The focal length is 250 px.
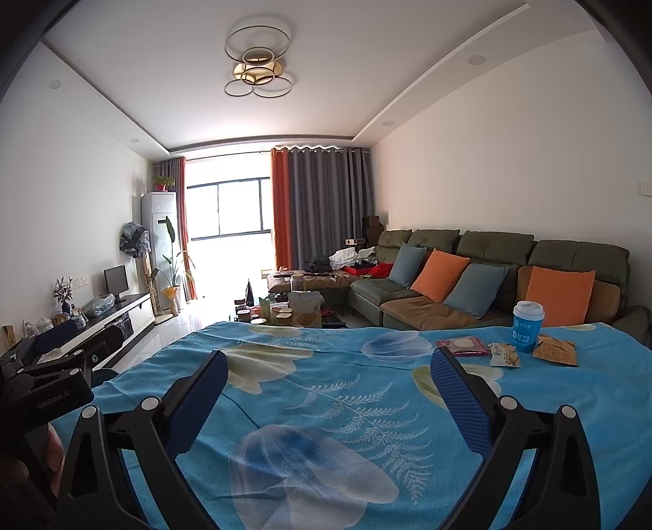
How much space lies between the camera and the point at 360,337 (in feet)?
1.428

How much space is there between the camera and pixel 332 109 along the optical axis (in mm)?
2480

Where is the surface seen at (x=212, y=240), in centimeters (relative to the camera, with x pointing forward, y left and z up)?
(376.1, 189.2, 67.1)

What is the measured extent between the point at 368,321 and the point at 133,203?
3.344m

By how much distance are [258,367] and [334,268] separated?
2827 mm

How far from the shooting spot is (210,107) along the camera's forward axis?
200.5 centimetres

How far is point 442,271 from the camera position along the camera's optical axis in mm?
1755

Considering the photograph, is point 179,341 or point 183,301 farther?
point 183,301

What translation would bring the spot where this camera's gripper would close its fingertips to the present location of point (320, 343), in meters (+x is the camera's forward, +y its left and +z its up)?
(0.292, 0.013, -0.069)

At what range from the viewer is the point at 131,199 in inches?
96.64

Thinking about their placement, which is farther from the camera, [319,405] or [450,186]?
[450,186]

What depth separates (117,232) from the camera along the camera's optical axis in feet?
7.123

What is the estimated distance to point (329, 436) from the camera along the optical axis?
208mm

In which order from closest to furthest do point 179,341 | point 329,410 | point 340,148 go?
point 329,410 → point 179,341 → point 340,148

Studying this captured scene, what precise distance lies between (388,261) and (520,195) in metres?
1.648

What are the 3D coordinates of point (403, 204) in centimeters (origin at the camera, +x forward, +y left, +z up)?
(302.2, -97.6, 99.1)

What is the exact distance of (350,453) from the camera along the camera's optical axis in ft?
0.608

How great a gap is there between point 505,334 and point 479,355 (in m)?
0.102

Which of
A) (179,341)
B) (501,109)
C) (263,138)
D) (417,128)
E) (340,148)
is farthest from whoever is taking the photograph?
(340,148)

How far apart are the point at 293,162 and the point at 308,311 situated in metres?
3.063

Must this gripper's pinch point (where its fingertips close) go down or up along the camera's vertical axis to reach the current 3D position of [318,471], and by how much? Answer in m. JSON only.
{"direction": "down", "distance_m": 0.122}

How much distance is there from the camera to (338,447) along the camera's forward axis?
19.4 cm

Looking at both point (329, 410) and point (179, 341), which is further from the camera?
point (179, 341)

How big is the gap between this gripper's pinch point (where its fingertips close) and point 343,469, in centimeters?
12.7

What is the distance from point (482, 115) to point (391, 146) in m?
1.761

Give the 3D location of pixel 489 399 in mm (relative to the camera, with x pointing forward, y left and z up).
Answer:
(61, -52, -38)

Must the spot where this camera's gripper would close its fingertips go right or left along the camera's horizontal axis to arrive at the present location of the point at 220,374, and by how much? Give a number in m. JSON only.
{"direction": "left", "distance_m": 0.046}
